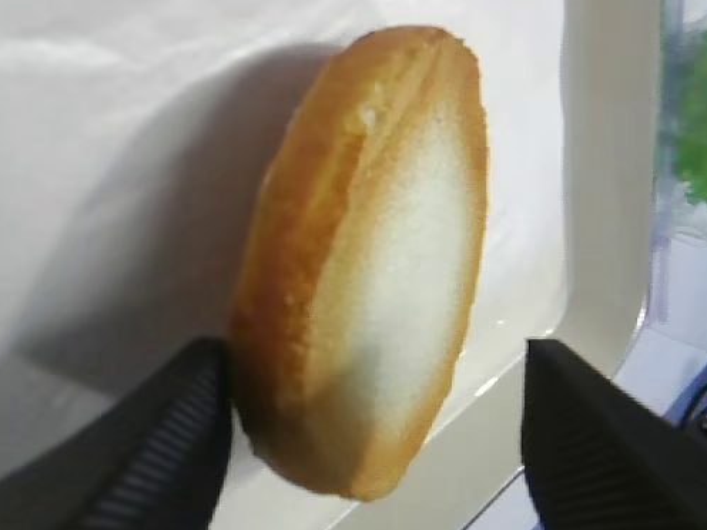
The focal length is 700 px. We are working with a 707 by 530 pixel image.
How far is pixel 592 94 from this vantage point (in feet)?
0.70

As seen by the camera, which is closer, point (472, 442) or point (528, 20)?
point (528, 20)

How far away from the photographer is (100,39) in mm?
119

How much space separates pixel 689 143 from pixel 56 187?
0.773 ft

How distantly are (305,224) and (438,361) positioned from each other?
5.8 centimetres

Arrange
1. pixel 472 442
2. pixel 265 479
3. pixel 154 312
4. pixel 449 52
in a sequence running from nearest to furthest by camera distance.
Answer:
pixel 449 52, pixel 154 312, pixel 265 479, pixel 472 442

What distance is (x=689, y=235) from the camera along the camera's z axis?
0.29m

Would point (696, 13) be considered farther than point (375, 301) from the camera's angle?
Yes

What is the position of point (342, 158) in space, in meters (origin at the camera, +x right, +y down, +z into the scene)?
(-0.002, -0.017, 0.110)

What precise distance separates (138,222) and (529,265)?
143 millimetres

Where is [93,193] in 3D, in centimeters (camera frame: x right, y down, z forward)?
(-4.7, -1.3, 12.8)

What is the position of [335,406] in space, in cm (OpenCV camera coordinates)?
(-0.3, 2.5, 12.3)

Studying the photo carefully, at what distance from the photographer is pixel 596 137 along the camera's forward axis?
22.3cm

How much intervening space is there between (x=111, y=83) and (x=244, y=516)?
0.12 meters

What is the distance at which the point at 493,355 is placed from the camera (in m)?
0.24

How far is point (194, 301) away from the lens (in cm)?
15.2

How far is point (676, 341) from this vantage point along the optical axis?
358 millimetres

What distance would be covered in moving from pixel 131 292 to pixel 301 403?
0.05 m

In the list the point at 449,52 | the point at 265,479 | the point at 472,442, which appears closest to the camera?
the point at 449,52

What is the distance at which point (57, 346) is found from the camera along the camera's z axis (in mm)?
135

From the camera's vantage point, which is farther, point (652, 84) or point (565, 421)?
point (652, 84)

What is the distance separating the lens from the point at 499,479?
22.7cm

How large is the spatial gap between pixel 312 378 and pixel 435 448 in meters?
0.13
